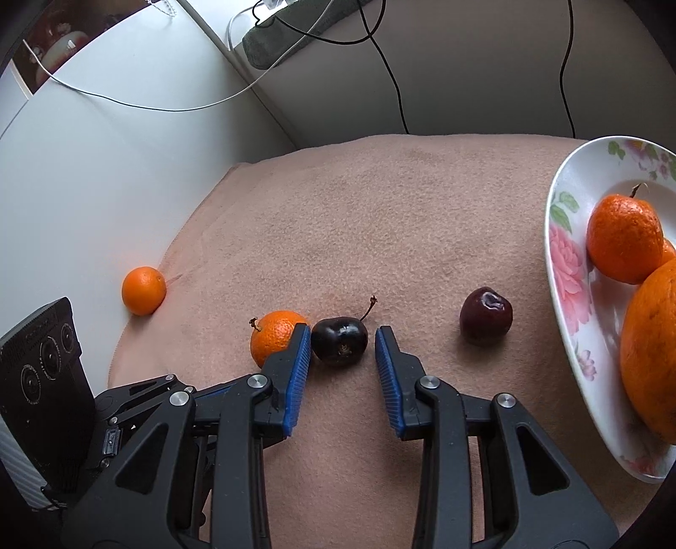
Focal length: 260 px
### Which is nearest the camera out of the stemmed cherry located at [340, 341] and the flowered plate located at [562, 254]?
the flowered plate

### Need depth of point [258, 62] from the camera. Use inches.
12.7 inches

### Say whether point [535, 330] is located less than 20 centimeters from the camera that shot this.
yes

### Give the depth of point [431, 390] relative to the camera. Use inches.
2.9 inches

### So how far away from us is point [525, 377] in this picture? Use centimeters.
8.2 centimeters

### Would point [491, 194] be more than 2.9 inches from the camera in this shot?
yes

